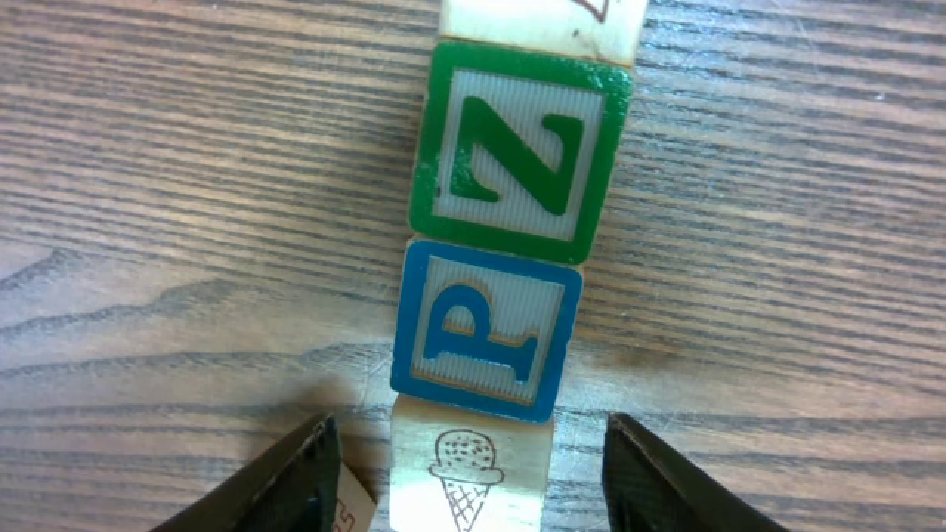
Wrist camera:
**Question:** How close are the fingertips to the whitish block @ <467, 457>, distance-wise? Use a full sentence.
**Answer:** The whitish block @ <467, 457> is located 4 millimetres from the end effector's fingertips.

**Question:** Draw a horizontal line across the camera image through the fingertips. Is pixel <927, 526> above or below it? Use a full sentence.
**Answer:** In the camera image, pixel <927, 526> is below the fingertips.

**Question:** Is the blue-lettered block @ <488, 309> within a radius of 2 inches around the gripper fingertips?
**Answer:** yep

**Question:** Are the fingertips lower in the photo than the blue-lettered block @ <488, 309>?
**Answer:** Yep.

